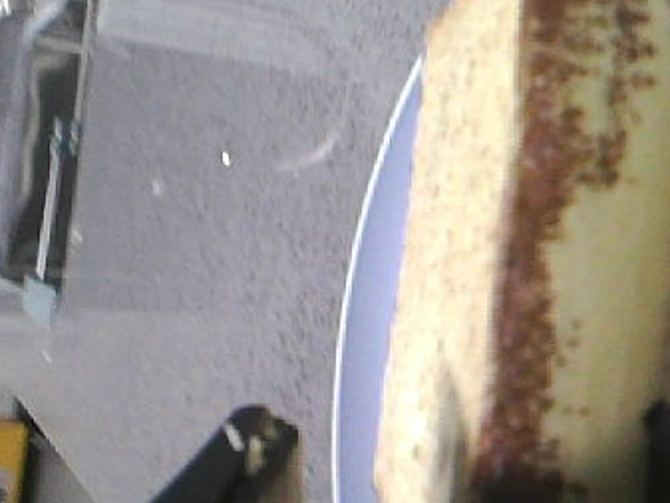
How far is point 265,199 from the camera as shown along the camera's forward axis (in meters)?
0.429

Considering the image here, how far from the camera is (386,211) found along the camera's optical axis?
270mm

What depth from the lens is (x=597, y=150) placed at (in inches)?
3.68

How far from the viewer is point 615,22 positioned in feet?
0.313

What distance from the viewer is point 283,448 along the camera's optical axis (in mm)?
109

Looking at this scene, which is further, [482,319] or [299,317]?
[299,317]

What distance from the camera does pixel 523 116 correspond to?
9.5 centimetres

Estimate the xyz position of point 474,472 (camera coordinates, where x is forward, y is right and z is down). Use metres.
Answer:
(0.097, 0.014, 0.022)

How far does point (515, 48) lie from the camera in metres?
0.097

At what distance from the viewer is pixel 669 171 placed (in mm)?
95

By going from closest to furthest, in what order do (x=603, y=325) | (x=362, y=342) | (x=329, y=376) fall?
(x=603, y=325) → (x=362, y=342) → (x=329, y=376)

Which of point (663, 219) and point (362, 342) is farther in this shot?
point (362, 342)

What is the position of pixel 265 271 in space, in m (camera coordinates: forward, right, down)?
(0.421, -0.029, 0.008)

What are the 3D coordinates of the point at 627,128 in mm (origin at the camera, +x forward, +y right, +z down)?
(94, 29, -12)

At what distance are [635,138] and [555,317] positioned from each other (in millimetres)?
19

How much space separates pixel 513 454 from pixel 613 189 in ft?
0.090

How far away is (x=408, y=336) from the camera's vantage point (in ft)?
0.464

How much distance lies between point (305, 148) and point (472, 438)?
303 millimetres

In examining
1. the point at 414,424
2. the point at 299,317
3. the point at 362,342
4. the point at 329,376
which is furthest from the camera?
the point at 299,317

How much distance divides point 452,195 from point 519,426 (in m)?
0.036

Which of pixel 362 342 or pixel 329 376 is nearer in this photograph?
pixel 362 342

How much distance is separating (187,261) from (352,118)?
197mm

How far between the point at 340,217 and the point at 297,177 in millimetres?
48
